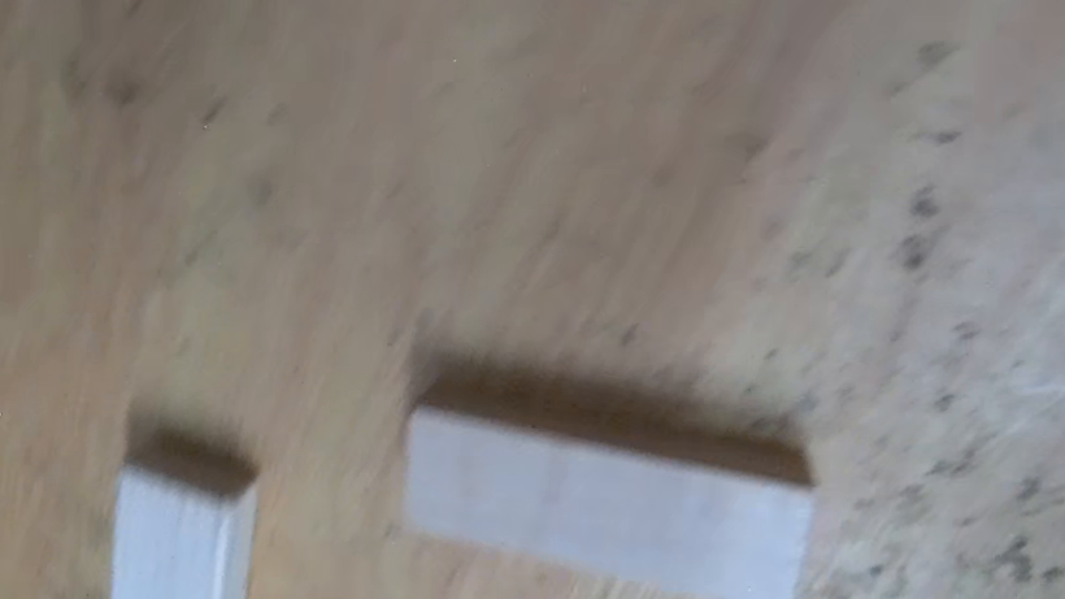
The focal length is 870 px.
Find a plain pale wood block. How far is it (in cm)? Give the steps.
Position in the image: (686, 528)
Opposite edges: (407, 470), (804, 550)
Apparent size = √((804 - 407)² + (550 - 470)²) = 405 px
Physical size ≈ 7.1 cm
Depth = focal length · physical size / apparent size = 870 · 7.1 / 405 = 15.3 cm
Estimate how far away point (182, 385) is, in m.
0.198
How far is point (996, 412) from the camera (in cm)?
14.8
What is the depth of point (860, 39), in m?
0.138
